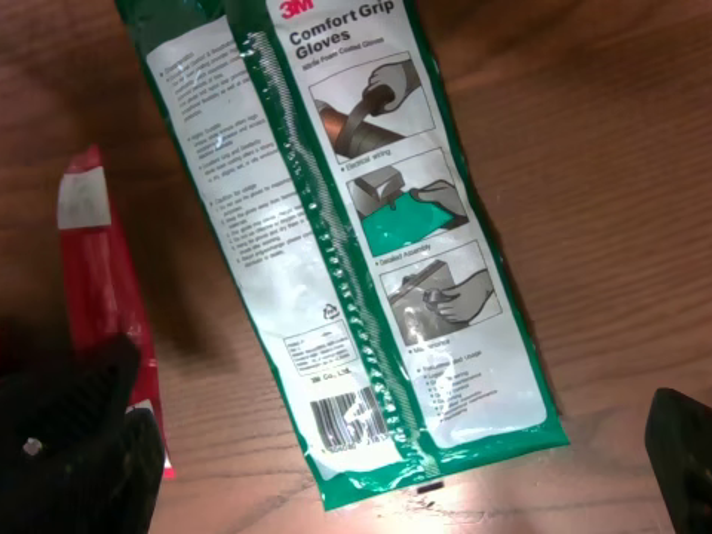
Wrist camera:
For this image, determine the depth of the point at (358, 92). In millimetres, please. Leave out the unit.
222
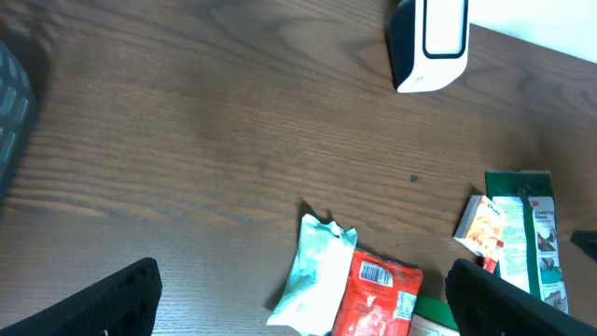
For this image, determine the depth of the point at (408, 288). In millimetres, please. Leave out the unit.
372
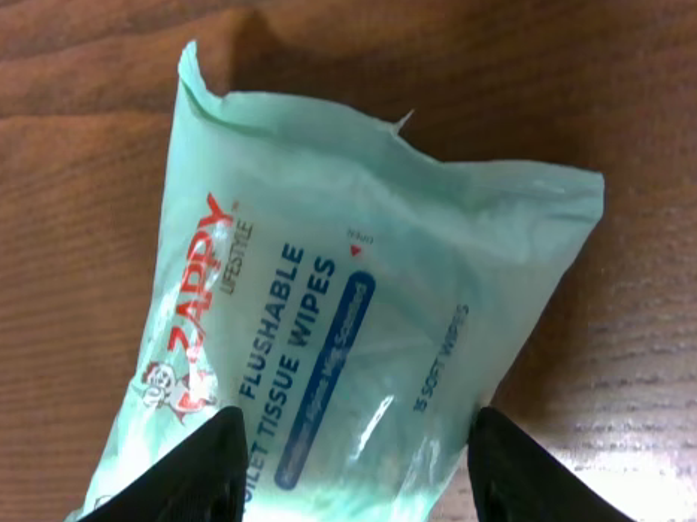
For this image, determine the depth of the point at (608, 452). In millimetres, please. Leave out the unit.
100
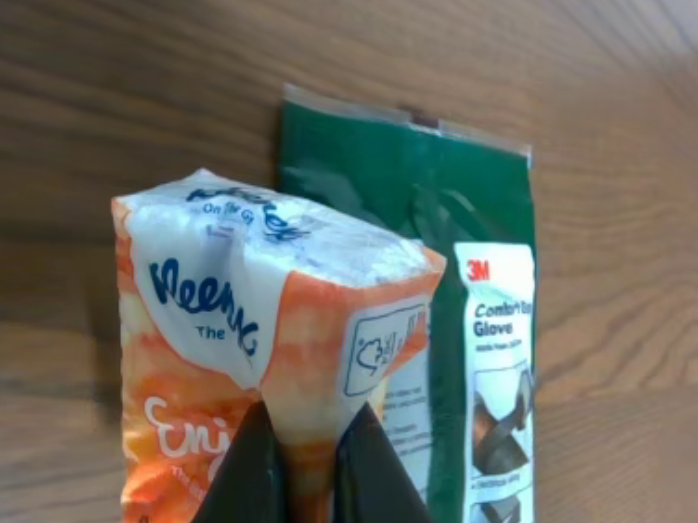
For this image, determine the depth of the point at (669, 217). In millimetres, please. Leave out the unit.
415
